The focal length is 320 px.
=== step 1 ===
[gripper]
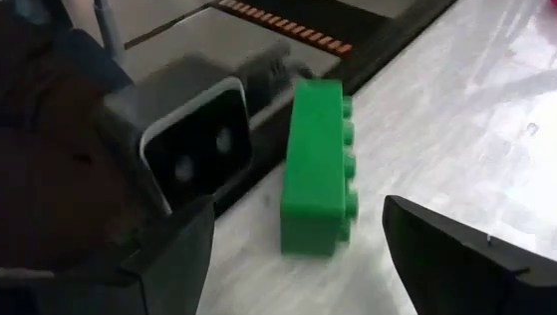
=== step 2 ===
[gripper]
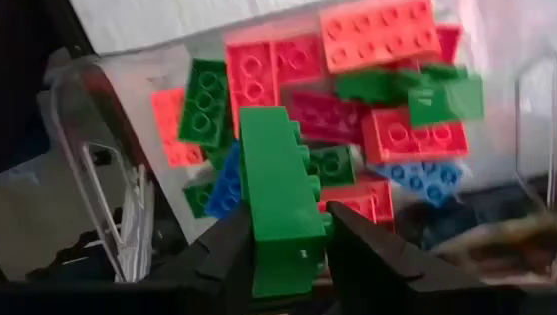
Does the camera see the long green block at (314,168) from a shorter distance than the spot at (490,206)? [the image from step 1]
Yes
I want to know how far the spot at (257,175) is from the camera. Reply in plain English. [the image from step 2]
The distance between the lens and the spot at (257,175) is 10.1 cm.
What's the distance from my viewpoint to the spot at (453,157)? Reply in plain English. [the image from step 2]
By my estimate, the spot at (453,157) is 21.8 cm from the camera.
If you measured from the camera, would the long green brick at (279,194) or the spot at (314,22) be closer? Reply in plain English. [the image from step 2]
From the camera's viewpoint, the closer of the long green brick at (279,194) and the spot at (314,22) is the long green brick at (279,194).
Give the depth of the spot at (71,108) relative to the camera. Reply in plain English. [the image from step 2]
The spot at (71,108) has a depth from the camera of 29.6 cm.
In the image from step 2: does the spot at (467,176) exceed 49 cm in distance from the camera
No
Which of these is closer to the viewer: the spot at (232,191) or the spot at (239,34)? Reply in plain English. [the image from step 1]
Comparing the spot at (232,191) with the spot at (239,34), the nearer to the camera is the spot at (232,191).
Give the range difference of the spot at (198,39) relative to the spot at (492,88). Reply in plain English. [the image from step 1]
Measured from the camera, the spot at (198,39) sits behind the spot at (492,88) by 181.8 cm.
